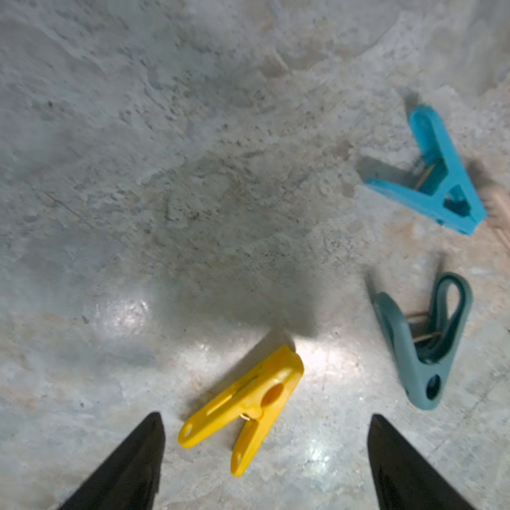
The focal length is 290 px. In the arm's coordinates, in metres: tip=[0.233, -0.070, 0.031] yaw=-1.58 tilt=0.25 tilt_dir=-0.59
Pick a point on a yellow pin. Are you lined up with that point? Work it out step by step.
Yellow pin: at (255, 399)
Going straight down, the gripper lands at: (261, 391)
Error right in the picture ≈ -0.002 m
Error up in the picture ≈ -0.003 m
Picture right, in the arm's axes = (cos(yaw), sin(yaw)) = (cos(-1.58), sin(-1.58)) = (-0.009, -1.000)
Picture up, in the arm's axes = (-sin(yaw), cos(yaw)) = (1.000, -0.009)
Move = error right * picture right + error up * picture up = -0.002 * (-0.009, -1.000) + (-0.003) * (1.000, -0.009) = (-0.003, 0.002) m
Goal = tip + move = (0.233, -0.070) + (-0.003, 0.002) = (0.230, -0.068) m
Distance to move = sqrt((-0.003)^2 + 0.002^2) = 0.004 m
Lined up (within 0.02 m)? 0.004 < 0.02, so yes
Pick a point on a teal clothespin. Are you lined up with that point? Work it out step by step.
Teal clothespin: at (425, 355)
Going straight down, the gripper lands at: (261, 391)
Error right in the picture ≈ 0.069 m
Error up in the picture ≈ 0.006 m
Picture right, in the arm's axes = (cos(yaw), sin(yaw)) = (cos(-1.58), sin(-1.58)) = (-0.009, -1.000)
Picture up, in the arm's axes = (-sin(yaw), cos(yaw)) = (1.000, -0.009)
Move = error right * picture right + error up * picture up = 0.069 * (-0.009, -1.000) + 0.006 * (1.000, -0.009) = (0.005, -0.069) m
Goal = tip + move = (0.233, -0.070) + (0.005, -0.069) = (0.238, -0.139) m
Distance to move = sqrt(0.005^2 + (-0.069)^2) = 0.069 m
Lined up (within 0.02 m)? 0.069 >= 0.02, so no
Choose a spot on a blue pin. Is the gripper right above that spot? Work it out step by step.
Blue pin: at (445, 199)
Going straight down, the gripper lands at: (261, 391)
Error right in the picture ≈ 0.073 m
Error up in the picture ≈ 0.065 m
Picture right, in the arm's axes = (cos(yaw), sin(yaw)) = (cos(-1.58), sin(-1.58)) = (-0.009, -1.000)
Picture up, in the arm's axes = (-sin(yaw), cos(yaw)) = (1.000, -0.009)
Move = error right * picture right + error up * picture up = 0.073 * (-0.009, -1.000) + 0.065 * (1.000, -0.009) = (0.064, -0.074) m
Goal = tip + move = (0.233, -0.070) + (0.064, -0.074) = (0.297, -0.144) m
Distance to move = sqrt(0.064^2 + (-0.074)^2) = 0.098 m
Lined up (within 0.02 m)? 0.098 >= 0.02, so no
